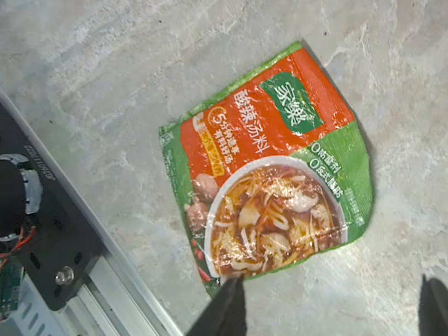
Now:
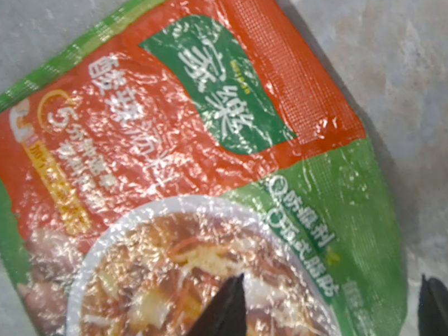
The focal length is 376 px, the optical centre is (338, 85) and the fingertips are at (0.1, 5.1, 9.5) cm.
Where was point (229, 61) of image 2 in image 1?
[296, 91]
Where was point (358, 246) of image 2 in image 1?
[352, 172]
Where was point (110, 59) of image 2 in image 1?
[244, 92]
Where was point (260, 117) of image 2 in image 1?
[309, 115]
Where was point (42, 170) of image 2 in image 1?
[206, 144]
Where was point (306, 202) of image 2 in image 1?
[328, 153]
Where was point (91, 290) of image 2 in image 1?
[221, 207]
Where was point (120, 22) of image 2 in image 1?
[249, 76]
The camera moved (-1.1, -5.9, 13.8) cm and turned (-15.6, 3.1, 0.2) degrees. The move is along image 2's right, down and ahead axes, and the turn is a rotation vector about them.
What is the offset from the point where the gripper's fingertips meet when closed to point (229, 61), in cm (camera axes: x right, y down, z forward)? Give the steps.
In image 1: (296, 91)
Lens distortion: small
Corrected for the turn = (296, 91) rotated by (15.6, -3.1, -0.2) degrees = (273, -14)
Parallax in y = -14 - 61 = -75 px
Pixels from centre = -14 - 85 = -99 px
Depth = (focal length * move down - pixels from centre * move ahead) / parallax = (376 * (-5.9) - (-99) * 13.8) / (-75) = (-2218.4 - (-1366.2)) / (-75) = -852.2 / (-75) = 11.4 cm
Right of the camera = (x - centre x) * depth / focal length = (229 - 338) * 11.4 / 376 = -3.3 cm
Down from the camera = (y - centre y) * depth / focal length = (61 - 85) * 11.4 / 376 = -0.7 cm
Offset = (right, down, depth) - fingertips = (-3.3, -0.7, 11.4) - (0.1, 5.1, 9.5) = (-3.4, -5.8, 1.9) cm
Between the fingers? no
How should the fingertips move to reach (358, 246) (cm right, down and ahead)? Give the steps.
In image 1: (352, 172)
Lens distortion: small
Corrected for the turn = (352, 172) rotated by (15.6, -3.1, -0.2) degrees = (332, 68)
Parallax in y = 68 - 246 = -178 px
Pixels from centre = 68 - 85 = -17 px
Depth = (focal length * move down - pixels from centre * move ahead) / parallax = (376 * (-5.9) - (-17) * 13.8) / (-178) = (-2218.4 - (-234.6)) / (-178) = -1983.8 / (-178) = 11.1 cm
Right of the camera ≈ 0.6 cm
Down from the camera ≈ 4.4 cm
Offset = (right, down, depth) - fingertips = (0.6, 4.4, 11.1) - (0.1, 5.1, 9.5) = (0.5, -0.7, 1.6) cm
Between the fingers? no
